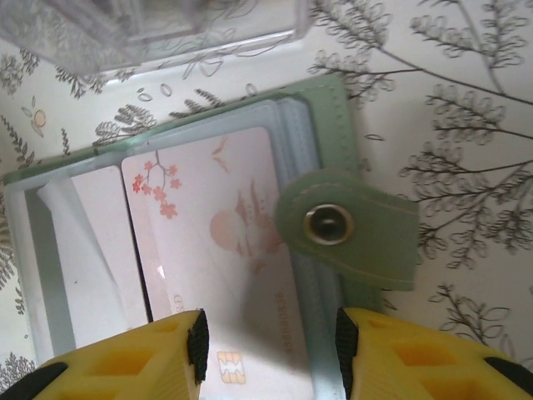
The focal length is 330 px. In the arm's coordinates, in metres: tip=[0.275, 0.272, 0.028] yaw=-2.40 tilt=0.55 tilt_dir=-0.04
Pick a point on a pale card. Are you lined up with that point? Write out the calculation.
Pale card: pixel (225, 250)
Spot straight below the gripper: (281, 314)
Error right in the picture ~ -0.017 m
Error up in the picture ~ 0.020 m
Picture right, in the arm's axes = (cos(yaw), sin(yaw)) = (cos(-2.40), sin(-2.40)) = (-0.737, -0.675)
Picture up, in the arm's axes = (-sin(yaw), cos(yaw)) = (0.675, -0.737)
Move = error right * picture right + error up * picture up = -0.017 * (-0.737, -0.675) + 0.020 * (0.675, -0.737) = (0.026, -0.003) m
New position = tip + move = (0.275, 0.272) + (0.026, -0.003) = (0.301, 0.269) m
Distance to move = sqrt(0.026**2 + (-0.003)**2) = 0.026 m
Lined up (within 0.02 m)? 0.026 >= 0.02, so no
